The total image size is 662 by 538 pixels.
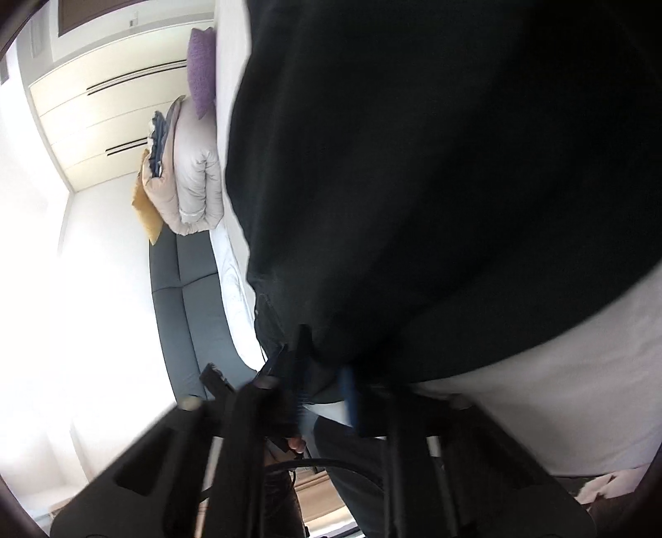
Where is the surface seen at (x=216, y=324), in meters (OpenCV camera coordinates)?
(-0.652, 0.324, 1.410)

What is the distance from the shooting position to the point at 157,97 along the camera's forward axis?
137.2 centimetres

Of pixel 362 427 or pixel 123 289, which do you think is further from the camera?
pixel 123 289

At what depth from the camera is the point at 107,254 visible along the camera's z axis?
152.6 cm

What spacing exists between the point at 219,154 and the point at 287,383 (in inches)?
34.42

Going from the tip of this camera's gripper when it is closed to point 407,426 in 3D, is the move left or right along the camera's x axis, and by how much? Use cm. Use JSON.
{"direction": "right", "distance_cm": 2.2}

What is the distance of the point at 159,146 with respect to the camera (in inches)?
31.52

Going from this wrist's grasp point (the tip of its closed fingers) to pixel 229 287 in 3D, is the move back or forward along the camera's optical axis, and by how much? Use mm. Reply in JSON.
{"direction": "forward", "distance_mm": 1103}

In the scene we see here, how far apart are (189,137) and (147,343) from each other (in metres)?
1.345

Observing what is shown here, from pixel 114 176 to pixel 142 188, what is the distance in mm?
1680

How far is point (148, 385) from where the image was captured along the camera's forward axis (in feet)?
4.151

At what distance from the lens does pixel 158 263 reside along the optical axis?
1.538 m

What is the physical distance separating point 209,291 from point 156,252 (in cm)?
56.6

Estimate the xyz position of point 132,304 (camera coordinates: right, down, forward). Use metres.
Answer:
(-1.377, 0.250, 1.440)

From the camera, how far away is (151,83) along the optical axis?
1.230 m

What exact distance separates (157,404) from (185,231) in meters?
1.150

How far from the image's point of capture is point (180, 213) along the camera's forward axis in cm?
96.0

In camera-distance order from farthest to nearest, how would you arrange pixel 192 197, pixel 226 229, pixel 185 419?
pixel 226 229 → pixel 192 197 → pixel 185 419

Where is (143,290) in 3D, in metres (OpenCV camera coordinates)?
(-1.300, 0.147, 1.501)

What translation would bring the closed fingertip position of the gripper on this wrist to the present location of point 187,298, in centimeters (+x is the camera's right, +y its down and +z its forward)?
(-88.3, 14.8, 134.0)

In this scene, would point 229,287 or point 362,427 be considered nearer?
point 362,427

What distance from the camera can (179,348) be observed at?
1.341m

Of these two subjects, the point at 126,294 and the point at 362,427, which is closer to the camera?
the point at 362,427

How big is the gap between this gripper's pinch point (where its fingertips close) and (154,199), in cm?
102.2

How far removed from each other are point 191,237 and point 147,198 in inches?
29.46

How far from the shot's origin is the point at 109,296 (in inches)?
55.42

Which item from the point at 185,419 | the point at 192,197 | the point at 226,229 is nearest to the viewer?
the point at 185,419
